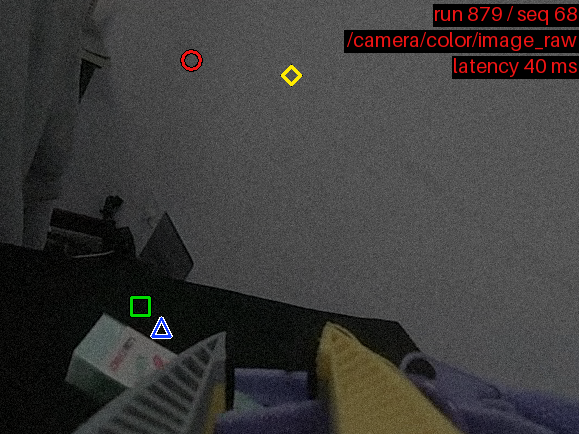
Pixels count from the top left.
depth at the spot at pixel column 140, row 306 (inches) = 18.8
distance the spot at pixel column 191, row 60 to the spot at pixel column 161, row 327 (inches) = 41.7
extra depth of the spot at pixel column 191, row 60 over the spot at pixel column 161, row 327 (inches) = 35.4
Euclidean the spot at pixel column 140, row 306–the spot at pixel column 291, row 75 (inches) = 28.7
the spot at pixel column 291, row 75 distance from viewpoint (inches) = 42.2
